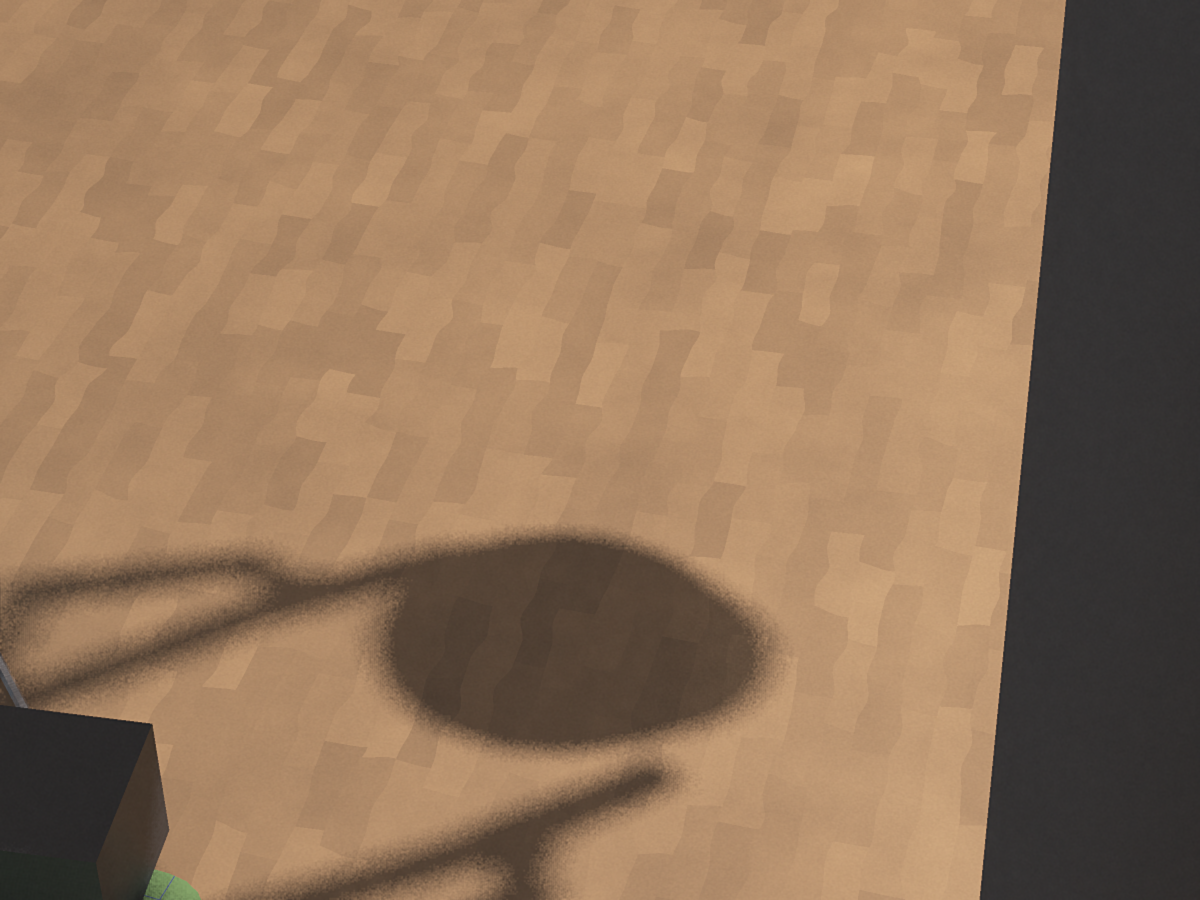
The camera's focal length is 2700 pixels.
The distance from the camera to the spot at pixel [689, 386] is thirty-four inches.
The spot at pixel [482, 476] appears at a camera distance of thirty-three inches.
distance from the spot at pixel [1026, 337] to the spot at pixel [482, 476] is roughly eight inches
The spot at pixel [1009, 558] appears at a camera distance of thirty-two inches.
